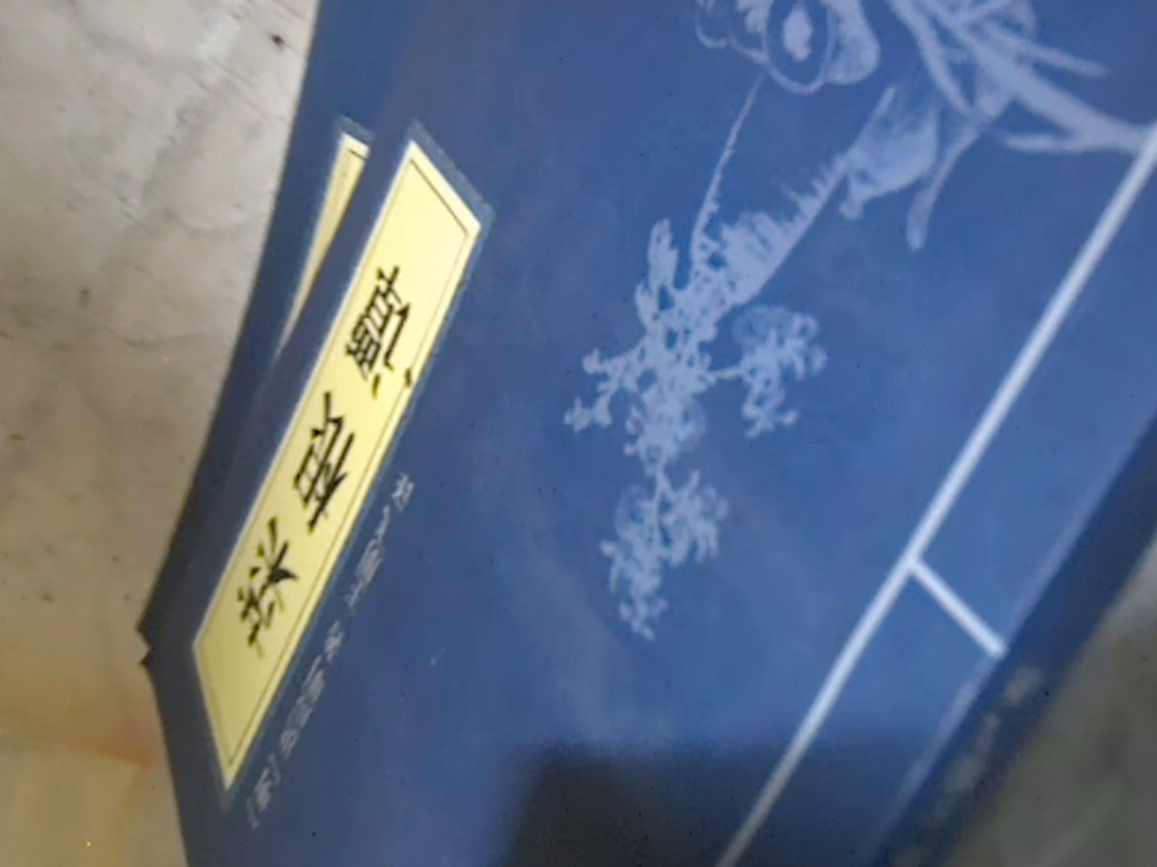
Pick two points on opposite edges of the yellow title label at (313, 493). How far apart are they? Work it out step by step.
Real size ≈ 9.0 cm
Edges: (212, 728), (449, 179)
Size in pixels = √((449 − 212)² + (728 − 179)²) = 598 px
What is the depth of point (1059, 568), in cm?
6.9
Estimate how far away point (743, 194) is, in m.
0.100
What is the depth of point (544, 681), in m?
0.108
